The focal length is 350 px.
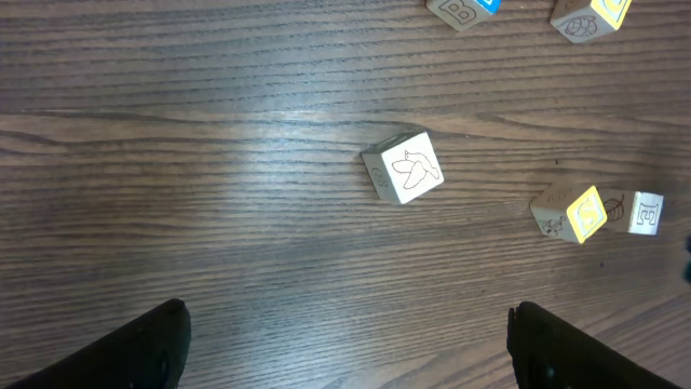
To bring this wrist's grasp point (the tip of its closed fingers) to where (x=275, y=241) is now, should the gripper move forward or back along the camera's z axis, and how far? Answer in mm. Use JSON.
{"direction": "forward", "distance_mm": 103}

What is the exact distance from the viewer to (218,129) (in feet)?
0.598

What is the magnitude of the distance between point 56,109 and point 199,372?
0.150 meters

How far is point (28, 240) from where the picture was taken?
161 millimetres

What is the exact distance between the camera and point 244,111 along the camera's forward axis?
18.6 cm

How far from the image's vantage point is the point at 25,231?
16.0 cm

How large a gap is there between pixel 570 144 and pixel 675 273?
18.4 cm

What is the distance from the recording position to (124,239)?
0.174 meters

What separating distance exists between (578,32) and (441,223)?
0.535ft

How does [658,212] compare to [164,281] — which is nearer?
[164,281]

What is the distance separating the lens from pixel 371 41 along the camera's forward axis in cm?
20.4

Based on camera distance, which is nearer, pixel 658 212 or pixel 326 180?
pixel 326 180

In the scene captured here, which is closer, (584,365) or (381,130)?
(584,365)

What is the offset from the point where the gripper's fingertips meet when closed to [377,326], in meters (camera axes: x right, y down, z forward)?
(0.021, 0.051, 0.131)

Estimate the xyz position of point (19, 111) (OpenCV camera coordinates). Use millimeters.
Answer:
(-146, -37, 155)

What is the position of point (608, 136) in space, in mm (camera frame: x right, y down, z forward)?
(207, -47, 274)

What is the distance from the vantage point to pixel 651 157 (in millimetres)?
293

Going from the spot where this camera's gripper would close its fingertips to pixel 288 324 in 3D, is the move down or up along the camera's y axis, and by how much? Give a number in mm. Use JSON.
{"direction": "down", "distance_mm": 42}

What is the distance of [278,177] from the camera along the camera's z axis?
19.5 cm

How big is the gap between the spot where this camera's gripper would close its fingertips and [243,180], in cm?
11.7

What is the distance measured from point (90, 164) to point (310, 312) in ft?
0.455

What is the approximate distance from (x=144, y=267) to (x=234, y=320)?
0.056 meters

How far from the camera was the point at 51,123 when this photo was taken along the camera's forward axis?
0.522 feet

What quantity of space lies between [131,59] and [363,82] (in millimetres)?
119

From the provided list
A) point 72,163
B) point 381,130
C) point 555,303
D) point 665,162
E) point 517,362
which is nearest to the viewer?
point 517,362

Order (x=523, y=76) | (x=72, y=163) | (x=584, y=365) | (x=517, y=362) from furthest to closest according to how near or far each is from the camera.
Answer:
(x=523, y=76) → (x=72, y=163) → (x=517, y=362) → (x=584, y=365)

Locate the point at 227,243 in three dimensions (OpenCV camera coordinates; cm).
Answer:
(-6.5, 2.6, 19.0)
